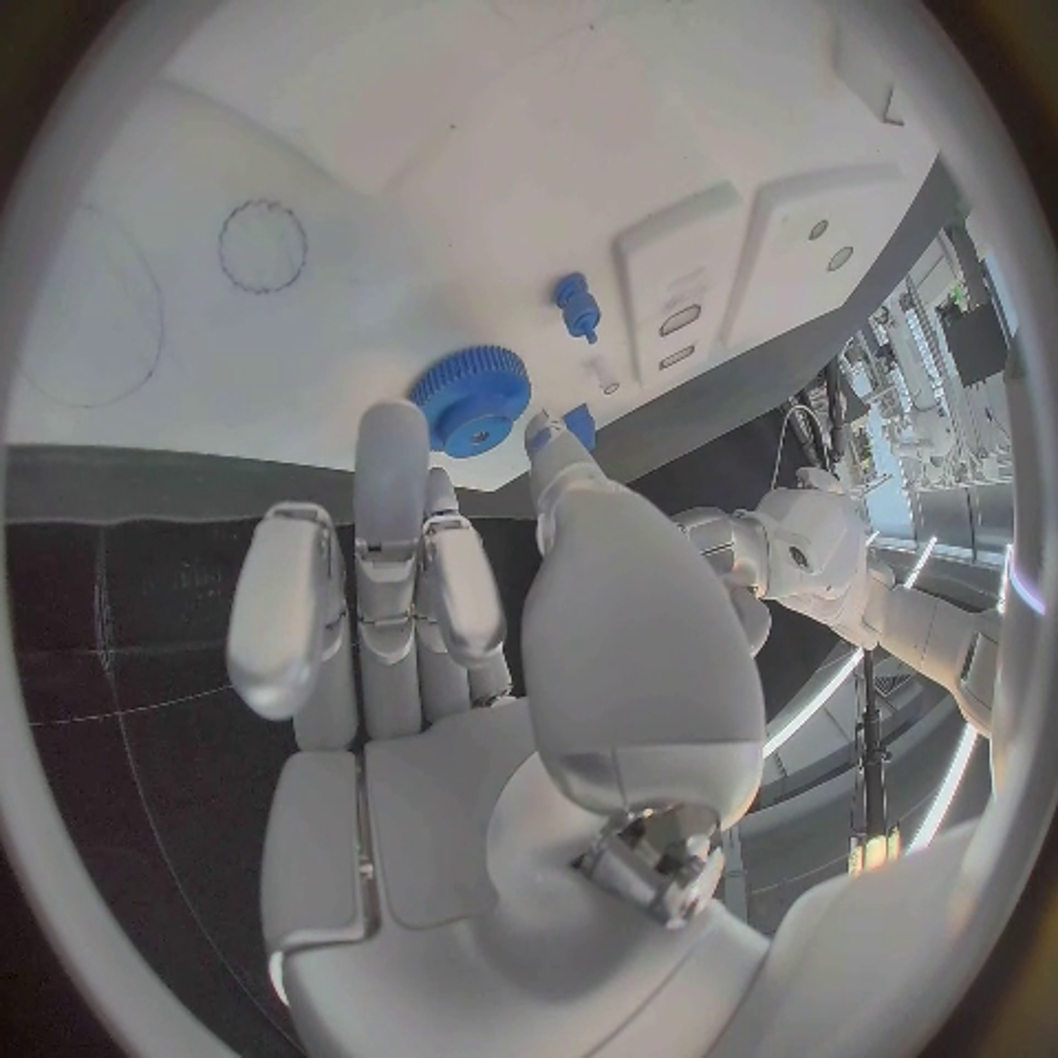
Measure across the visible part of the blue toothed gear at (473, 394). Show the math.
True size: about 4.6 cm
Opposite edges: (455, 352), (495, 445)
Apparent size = sqrt((495 - 455)^2 + (445 - 352)^2) = 101 px
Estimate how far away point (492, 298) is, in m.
0.10
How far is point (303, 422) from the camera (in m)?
0.11
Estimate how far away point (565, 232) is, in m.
0.08
